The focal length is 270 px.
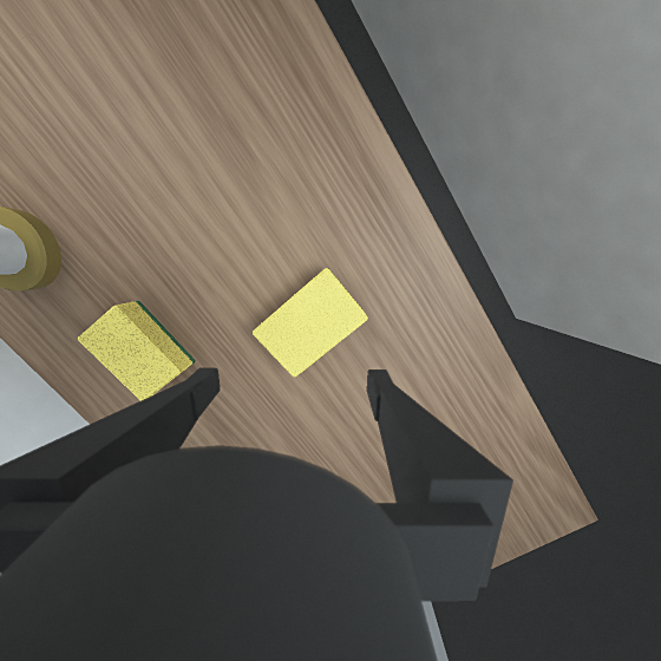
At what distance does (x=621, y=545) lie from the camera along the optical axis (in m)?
1.286

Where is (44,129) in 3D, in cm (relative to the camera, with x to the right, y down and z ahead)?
(-29.9, -21.0, 28.2)

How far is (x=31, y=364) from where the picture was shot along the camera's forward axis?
1.146 feet

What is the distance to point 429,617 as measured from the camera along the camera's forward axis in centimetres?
115.0

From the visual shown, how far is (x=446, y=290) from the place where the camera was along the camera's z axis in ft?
1.067

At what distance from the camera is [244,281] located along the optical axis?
1.058ft

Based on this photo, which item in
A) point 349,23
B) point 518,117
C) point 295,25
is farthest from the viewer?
point 349,23

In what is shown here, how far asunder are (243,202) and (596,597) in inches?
92.54

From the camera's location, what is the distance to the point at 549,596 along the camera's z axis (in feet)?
4.504

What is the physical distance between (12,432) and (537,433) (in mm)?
798

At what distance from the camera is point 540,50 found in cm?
42.3

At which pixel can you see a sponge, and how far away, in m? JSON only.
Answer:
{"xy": [311, 322], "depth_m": 0.301}

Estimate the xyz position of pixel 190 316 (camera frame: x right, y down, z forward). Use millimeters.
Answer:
(-173, -17, 333)

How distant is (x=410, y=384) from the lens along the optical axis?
356 mm

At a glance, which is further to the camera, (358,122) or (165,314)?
(165,314)

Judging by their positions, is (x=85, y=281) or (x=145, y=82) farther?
(x=85, y=281)

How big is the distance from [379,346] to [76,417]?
1.960ft

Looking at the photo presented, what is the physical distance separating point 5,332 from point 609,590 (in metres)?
2.463
